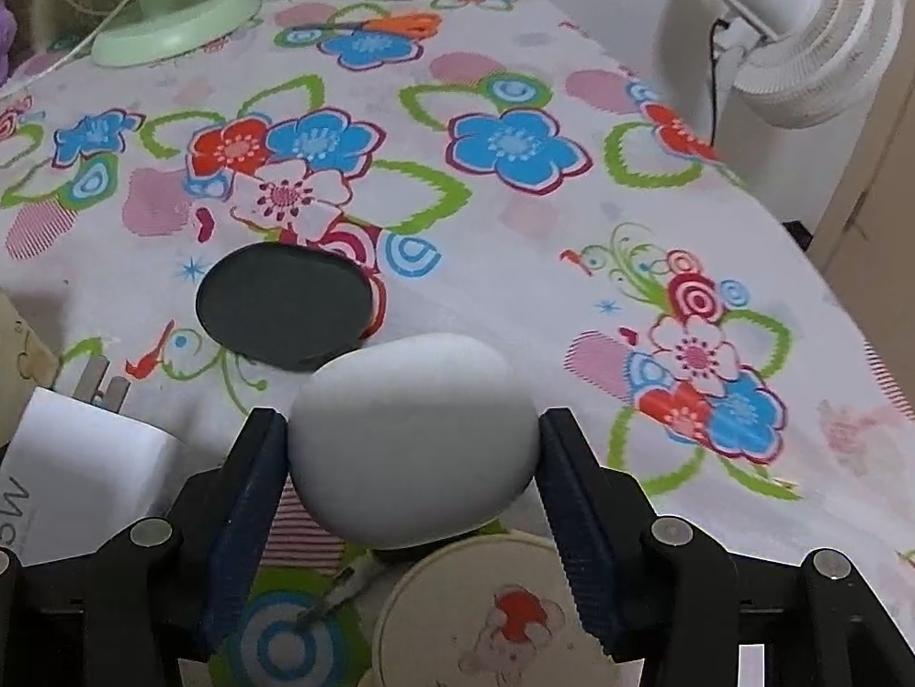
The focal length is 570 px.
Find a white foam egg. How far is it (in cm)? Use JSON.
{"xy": [412, 439], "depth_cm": 11.0}
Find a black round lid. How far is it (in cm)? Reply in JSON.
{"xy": [289, 306], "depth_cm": 21.5}
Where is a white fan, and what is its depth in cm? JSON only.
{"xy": [806, 45], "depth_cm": 50.0}
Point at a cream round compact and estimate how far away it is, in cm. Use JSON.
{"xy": [489, 671], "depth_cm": 12.9}
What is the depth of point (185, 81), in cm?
39.4
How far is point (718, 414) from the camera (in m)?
0.189
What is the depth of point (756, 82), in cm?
57.5
